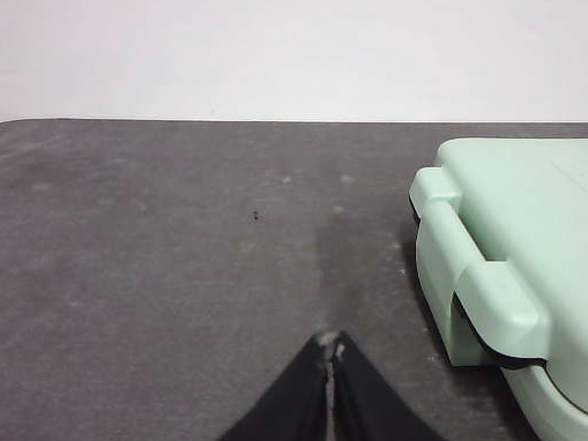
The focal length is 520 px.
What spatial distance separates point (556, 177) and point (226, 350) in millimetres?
234

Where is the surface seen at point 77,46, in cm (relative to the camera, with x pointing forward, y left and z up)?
(66.6, 26.3, 21.3)

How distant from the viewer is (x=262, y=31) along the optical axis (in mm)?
662

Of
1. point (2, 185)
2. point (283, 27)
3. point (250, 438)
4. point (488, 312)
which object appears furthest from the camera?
point (283, 27)

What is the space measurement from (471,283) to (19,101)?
2.120 feet

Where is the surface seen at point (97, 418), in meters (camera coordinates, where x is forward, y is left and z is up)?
(0.273, 0.099, -0.100)

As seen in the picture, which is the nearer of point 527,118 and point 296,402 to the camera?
point 296,402

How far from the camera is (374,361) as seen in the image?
307 mm

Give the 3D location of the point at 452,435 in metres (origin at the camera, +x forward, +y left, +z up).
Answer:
(0.261, -0.080, -0.109)

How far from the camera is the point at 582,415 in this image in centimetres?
20.3

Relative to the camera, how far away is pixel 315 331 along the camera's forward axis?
33.0cm

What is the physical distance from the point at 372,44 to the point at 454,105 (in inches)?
5.65

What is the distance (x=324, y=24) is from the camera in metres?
0.660

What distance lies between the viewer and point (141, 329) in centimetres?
33.2

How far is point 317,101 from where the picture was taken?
0.705 meters

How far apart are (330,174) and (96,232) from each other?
0.768 feet

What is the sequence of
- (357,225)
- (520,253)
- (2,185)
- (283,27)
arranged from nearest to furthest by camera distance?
(520,253), (357,225), (2,185), (283,27)

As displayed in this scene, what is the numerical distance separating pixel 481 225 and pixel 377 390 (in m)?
0.227

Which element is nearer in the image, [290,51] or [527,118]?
[290,51]

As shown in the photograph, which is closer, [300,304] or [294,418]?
[294,418]

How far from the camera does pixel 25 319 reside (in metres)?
0.342

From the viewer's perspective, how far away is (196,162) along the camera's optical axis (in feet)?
1.895

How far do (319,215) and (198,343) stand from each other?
186 mm
